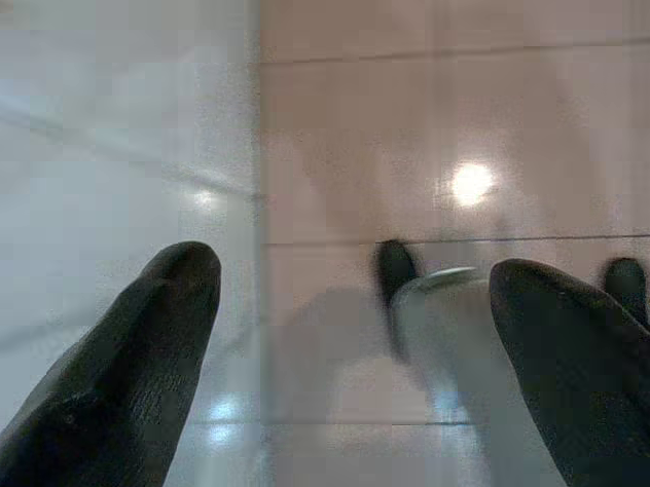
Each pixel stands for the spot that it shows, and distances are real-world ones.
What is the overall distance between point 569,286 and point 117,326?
0.08m

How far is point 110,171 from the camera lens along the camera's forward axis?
27.2cm

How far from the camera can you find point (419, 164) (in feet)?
2.04

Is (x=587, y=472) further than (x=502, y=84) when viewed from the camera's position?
No

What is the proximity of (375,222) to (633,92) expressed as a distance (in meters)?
0.41

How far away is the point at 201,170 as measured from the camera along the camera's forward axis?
1.399ft

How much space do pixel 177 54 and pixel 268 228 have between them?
1.066 feet

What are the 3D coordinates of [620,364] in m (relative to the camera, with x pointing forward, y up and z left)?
(0.063, -0.018, -0.045)

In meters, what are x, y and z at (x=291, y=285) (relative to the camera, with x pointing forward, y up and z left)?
(0.658, -0.065, 0.053)

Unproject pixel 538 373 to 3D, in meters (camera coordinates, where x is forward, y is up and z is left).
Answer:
(0.082, -0.026, -0.042)

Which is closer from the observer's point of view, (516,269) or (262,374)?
(516,269)

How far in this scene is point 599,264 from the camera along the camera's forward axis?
601mm

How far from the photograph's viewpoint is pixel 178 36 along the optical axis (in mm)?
369

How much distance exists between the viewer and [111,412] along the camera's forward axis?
5.8cm

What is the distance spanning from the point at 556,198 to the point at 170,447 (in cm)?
64.9

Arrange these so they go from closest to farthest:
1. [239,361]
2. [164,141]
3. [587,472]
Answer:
[587,472] → [164,141] → [239,361]

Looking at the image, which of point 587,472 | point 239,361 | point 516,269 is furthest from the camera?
point 239,361

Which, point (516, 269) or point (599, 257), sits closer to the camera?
point (516, 269)

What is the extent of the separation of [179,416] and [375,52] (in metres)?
0.64

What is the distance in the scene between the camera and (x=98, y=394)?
2.25 inches

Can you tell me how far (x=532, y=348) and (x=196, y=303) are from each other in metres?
0.07

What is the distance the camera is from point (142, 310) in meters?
0.07

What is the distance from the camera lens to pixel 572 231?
1.979ft
